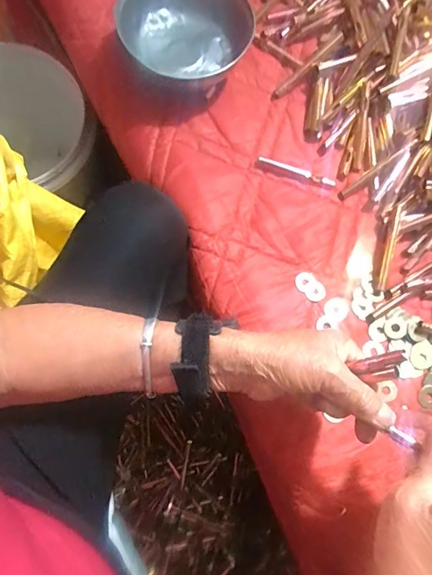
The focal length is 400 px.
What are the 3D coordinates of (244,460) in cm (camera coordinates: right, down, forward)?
(4.8, 29.7, 66.0)

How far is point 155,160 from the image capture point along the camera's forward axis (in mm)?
452

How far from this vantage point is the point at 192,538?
634 millimetres

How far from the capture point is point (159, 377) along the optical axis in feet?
1.036

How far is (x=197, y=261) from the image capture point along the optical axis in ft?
1.373

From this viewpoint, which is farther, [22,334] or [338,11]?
[338,11]

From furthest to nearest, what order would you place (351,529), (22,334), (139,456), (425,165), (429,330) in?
(139,456), (425,165), (429,330), (351,529), (22,334)

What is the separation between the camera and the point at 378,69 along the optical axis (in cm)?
46.7

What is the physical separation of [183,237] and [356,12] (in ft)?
1.090

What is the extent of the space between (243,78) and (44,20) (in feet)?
1.683

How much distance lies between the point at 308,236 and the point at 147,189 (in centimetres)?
17.5

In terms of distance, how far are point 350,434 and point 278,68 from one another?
0.414m

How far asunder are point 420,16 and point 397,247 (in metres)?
0.264

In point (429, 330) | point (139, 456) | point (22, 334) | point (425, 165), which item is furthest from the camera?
point (139, 456)

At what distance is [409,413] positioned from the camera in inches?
15.26

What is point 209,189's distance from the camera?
438 millimetres

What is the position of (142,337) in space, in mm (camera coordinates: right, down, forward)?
(-57, 40, 311)

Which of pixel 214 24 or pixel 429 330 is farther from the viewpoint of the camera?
pixel 214 24

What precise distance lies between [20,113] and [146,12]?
410mm

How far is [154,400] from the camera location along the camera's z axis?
0.723 metres

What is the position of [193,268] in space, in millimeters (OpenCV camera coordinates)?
(-23, -18, 418)

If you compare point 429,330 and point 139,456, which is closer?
point 429,330

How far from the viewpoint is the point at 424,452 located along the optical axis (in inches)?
10.62
